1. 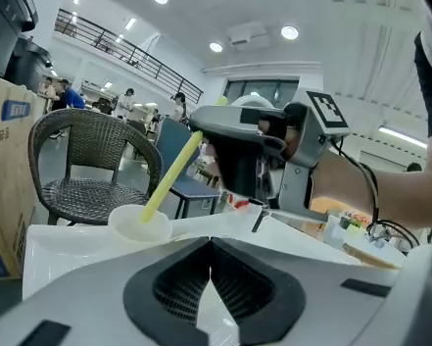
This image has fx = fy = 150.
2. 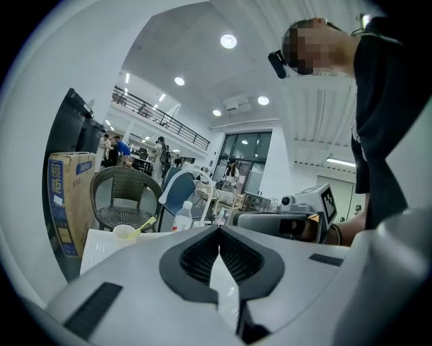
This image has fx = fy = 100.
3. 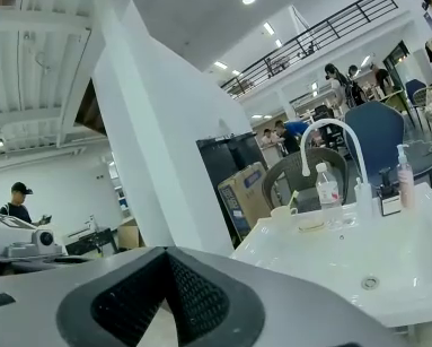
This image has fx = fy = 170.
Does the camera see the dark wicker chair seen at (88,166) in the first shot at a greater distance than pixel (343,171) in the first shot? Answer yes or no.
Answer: yes
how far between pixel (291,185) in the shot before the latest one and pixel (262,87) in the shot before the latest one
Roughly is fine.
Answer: approx. 4123 mm
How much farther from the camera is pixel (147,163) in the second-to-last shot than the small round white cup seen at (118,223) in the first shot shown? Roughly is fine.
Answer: 2955 mm
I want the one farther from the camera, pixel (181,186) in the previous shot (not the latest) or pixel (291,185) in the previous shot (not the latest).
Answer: pixel (291,185) in the previous shot (not the latest)
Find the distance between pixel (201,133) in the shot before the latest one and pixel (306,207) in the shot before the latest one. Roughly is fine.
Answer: approx. 7352 mm
